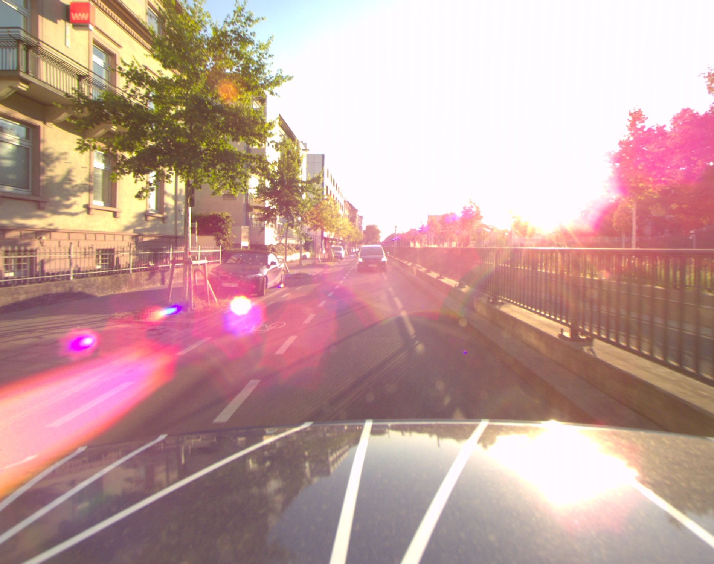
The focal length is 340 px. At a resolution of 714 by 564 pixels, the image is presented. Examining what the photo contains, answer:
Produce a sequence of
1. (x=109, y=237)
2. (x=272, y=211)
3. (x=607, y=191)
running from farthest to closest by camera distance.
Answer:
(x=272, y=211), (x=109, y=237), (x=607, y=191)

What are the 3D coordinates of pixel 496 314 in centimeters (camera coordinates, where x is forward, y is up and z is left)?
(595, -56, -244)

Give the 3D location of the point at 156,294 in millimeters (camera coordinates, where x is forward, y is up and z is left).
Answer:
(11261, -340, 6332)

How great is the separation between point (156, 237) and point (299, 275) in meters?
6.61

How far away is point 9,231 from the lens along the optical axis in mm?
9203

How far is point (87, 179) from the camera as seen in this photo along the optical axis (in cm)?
1136

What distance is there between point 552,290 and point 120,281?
11244 millimetres

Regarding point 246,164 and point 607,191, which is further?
point 607,191

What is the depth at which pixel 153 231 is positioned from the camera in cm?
1492

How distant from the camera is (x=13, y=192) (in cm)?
940

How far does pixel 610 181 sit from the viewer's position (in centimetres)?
1116

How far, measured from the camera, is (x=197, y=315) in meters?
8.13

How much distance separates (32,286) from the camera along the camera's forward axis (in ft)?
28.8

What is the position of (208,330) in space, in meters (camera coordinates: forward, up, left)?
(7.40, -0.97, 3.07)

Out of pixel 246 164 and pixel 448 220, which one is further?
pixel 448 220

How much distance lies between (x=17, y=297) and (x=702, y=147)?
50.1 m

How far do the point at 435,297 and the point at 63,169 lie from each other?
11842 mm

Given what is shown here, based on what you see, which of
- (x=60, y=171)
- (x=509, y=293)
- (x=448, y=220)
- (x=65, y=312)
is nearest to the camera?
(x=509, y=293)

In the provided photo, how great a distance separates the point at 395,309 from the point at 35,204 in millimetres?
10367

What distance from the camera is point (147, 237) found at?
14.5 m

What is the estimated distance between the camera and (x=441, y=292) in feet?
33.3

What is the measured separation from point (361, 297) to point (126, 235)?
9.45 meters

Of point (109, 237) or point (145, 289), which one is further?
point (109, 237)
